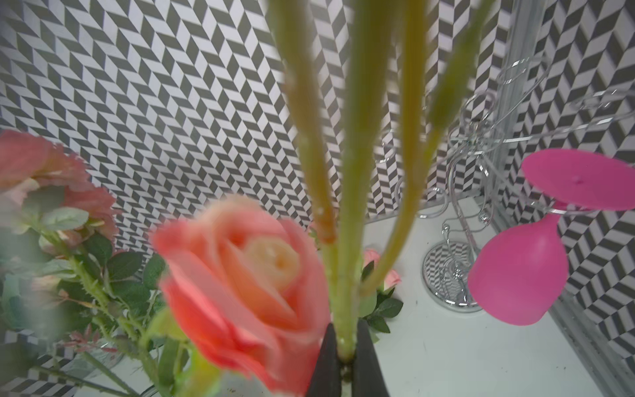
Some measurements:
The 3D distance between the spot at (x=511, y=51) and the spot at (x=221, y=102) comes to 53.1 cm.
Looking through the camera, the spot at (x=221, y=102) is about 44.0 cm away.
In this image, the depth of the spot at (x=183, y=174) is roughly 53.3 cm.
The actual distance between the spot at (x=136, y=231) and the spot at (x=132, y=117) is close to 33.8 cm.
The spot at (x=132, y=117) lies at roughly 44.8 cm from the camera.
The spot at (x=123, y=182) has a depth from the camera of 53.5 cm.
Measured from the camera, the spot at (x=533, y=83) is 39.2 cm away.
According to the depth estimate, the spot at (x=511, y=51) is 38.1 cm from the camera.
